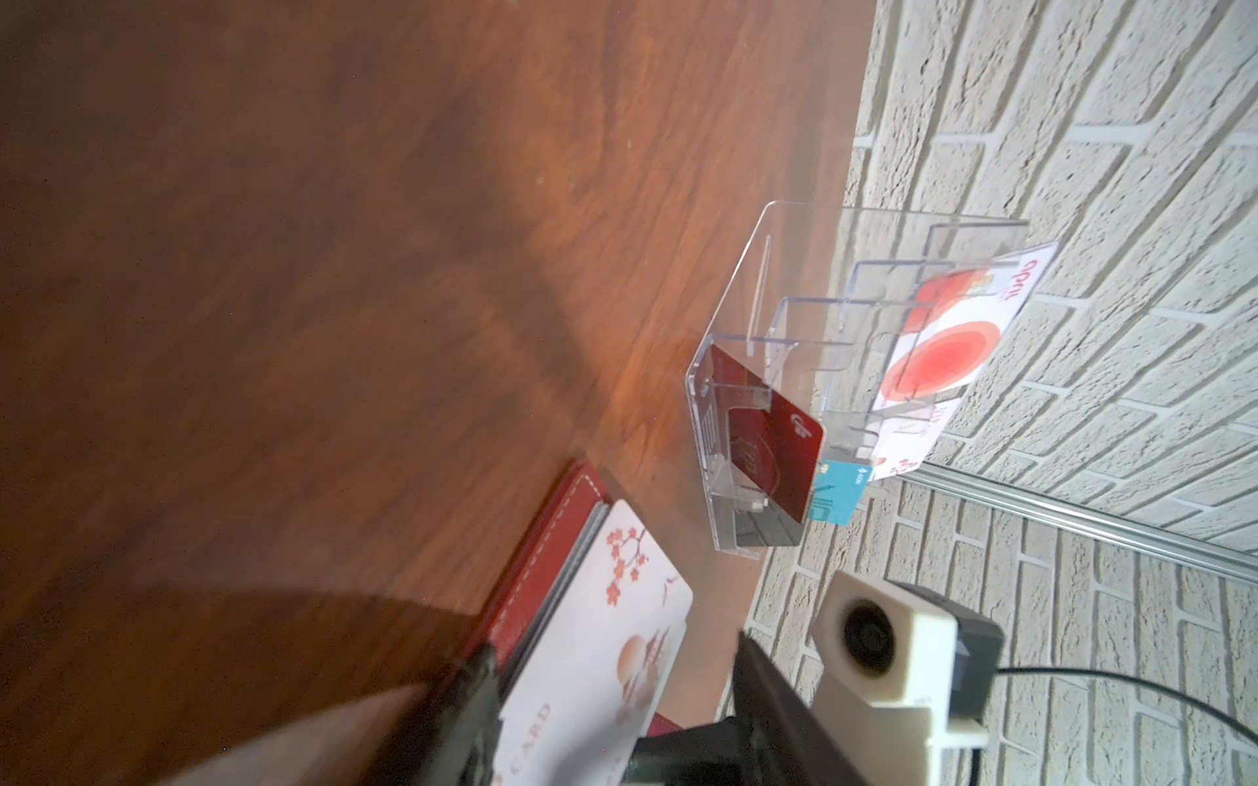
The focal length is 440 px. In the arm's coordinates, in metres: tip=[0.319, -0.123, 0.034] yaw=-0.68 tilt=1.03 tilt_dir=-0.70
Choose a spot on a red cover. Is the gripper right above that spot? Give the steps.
Red cover: pixel (544, 543)
Spot straight below the gripper: (550, 626)
Error right in the picture ≈ 0.007 m
Error up in the picture ≈ 0.016 m
Picture right, in the arm's axes = (cos(yaw), sin(yaw)) = (cos(-0.68), sin(-0.68)) = (0.778, -0.629)
Picture up, in the arm's axes = (-sin(yaw), cos(yaw)) = (0.629, 0.778)
Move = error right · picture right + error up · picture up = 0.007 · (0.778, -0.629) + 0.016 · (0.629, 0.778) = (0.016, 0.008) m
New position = tip + move = (0.319, -0.123) + (0.016, 0.008) = (0.335, -0.115) m
Distance to move = √(0.016² + 0.008²) = 0.018 m
Lined up (within 0.02 m)? 0.018 < 0.02, so yes
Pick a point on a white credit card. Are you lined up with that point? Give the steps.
White credit card: pixel (612, 612)
Spot straight below the gripper: (550, 626)
Error right in the picture ≈ 0.021 m
Error up in the picture ≈ -0.014 m (measured in the arm's xy plane; from this camera angle, the point appears above the landing spot)
Picture right, in the arm's axes = (cos(yaw), sin(yaw)) = (cos(-0.68), sin(-0.68)) = (0.778, -0.629)
Picture up, in the arm's axes = (-sin(yaw), cos(yaw)) = (0.629, 0.778)
Move = error right · picture right + error up · picture up = 0.021 · (0.778, -0.629) + (-0.014) · (0.629, 0.778) = (0.008, -0.024) m
New position = tip + move = (0.319, -0.123) + (0.008, -0.024) = (0.327, -0.147) m
Distance to move = √(0.008² + (-0.024)²) = 0.025 m
Lined up (within 0.02 m)? 0.025 ≥ 0.02, so no
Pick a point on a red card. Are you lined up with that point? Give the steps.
Red card: pixel (768, 450)
Spot straight below the gripper: (550, 626)
Error right in the picture ≈ 0.119 m
Error up in the picture ≈ -0.013 m (measured in the arm's xy plane; from this camera angle, the point appears above the landing spot)
Picture right, in the arm's axes = (cos(yaw), sin(yaw)) = (cos(-0.68), sin(-0.68)) = (0.778, -0.629)
Picture up, in the arm's axes = (-sin(yaw), cos(yaw)) = (0.629, 0.778)
Move = error right · picture right + error up · picture up = 0.119 · (0.778, -0.629) + (-0.013) · (0.629, 0.778) = (0.084, -0.085) m
New position = tip + move = (0.319, -0.123) + (0.084, -0.085) = (0.403, -0.208) m
Distance to move = √(0.084² + (-0.085)²) = 0.120 m
Lined up (within 0.02 m)? 0.120 ≥ 0.02, so no
